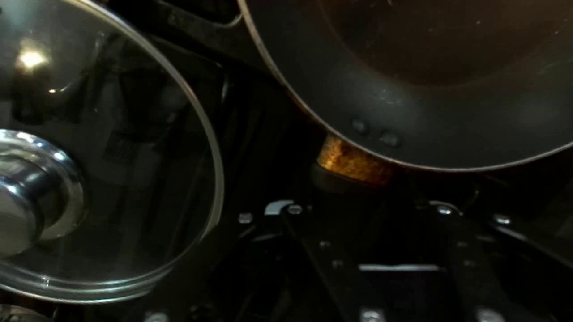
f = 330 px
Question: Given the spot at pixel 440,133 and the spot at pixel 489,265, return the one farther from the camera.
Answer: spot at pixel 440,133

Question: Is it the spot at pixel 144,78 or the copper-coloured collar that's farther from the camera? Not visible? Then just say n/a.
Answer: spot at pixel 144,78

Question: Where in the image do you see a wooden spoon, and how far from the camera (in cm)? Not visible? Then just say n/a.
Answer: n/a

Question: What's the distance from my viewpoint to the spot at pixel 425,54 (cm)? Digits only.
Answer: 15.2

